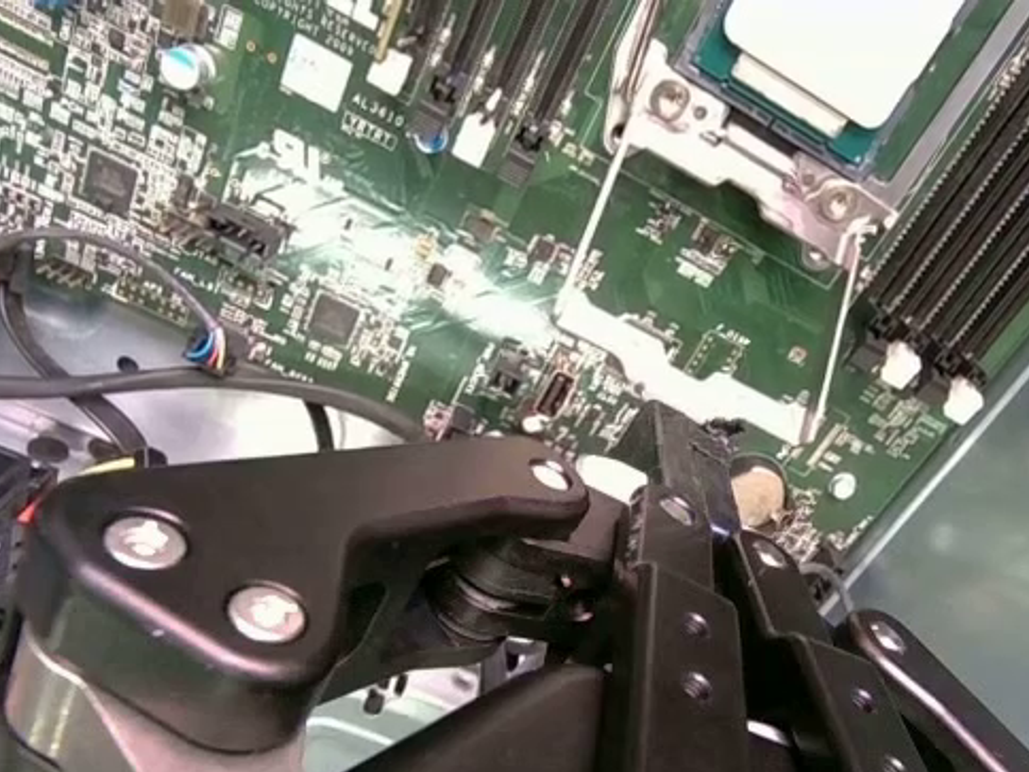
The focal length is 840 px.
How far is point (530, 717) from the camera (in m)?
0.08
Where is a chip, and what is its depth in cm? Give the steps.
Location: (109, 179)
Opposite edges: (101, 207), (117, 159)
Span in pixels = √((117 − 101)² + (207 − 159)²) = 51 px
Physical span ≈ 1.2 cm
Depth = focal length × physical span / span in pixels = 840 × 1.2 / 51 = 19.8 cm
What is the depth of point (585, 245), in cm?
20.7
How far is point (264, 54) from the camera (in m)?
0.18
